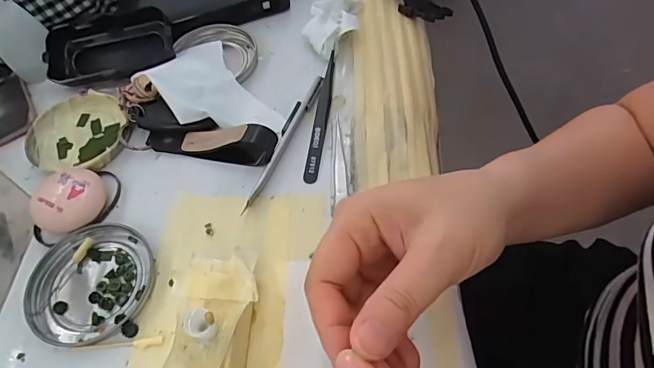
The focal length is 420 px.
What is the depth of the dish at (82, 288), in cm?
27.5
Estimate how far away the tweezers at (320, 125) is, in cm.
33.6
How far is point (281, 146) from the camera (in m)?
0.321
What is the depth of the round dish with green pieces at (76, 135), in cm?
34.4
